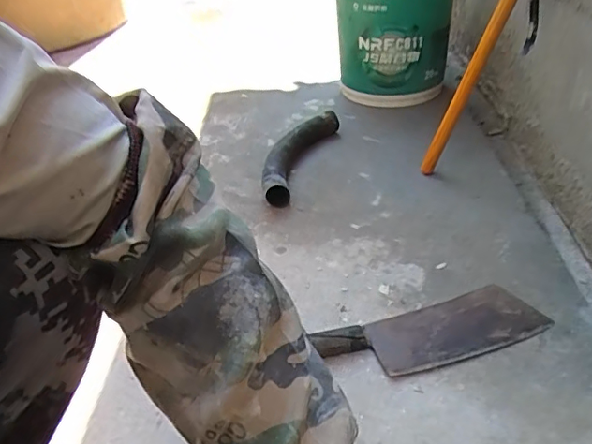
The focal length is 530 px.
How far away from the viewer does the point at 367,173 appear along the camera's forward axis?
1047 mm

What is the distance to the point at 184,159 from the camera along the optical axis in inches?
12.57

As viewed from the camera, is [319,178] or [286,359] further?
[319,178]

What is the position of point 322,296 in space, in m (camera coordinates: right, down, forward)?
(0.040, 0.111, 0.781)

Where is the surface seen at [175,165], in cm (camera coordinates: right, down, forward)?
(-7.2, -3.4, 31.6)

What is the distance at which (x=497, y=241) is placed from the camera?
2.734 feet

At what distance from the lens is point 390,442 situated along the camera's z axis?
58.0 cm

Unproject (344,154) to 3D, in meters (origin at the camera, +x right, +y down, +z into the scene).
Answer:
(0.102, -0.144, 1.111)

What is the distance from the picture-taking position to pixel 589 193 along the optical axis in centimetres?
78.5

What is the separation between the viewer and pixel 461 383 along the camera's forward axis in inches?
24.93

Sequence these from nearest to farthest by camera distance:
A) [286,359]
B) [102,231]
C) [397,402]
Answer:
[102,231]
[286,359]
[397,402]

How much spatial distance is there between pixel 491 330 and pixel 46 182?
1.956ft

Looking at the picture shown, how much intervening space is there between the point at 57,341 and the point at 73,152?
0.12 meters

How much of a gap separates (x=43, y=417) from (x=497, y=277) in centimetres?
63.1

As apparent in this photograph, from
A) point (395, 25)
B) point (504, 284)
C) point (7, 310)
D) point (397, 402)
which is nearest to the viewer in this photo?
point (7, 310)

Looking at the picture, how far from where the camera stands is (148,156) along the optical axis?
11.19 inches

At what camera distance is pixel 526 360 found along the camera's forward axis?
0.65 m

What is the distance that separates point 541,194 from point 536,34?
282 millimetres

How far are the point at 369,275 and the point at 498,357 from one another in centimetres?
22.1

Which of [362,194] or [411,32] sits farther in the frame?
[411,32]

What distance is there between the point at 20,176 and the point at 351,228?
68.8 cm

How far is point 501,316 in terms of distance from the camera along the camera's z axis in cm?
70.8

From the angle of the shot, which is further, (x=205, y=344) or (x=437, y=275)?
(x=437, y=275)
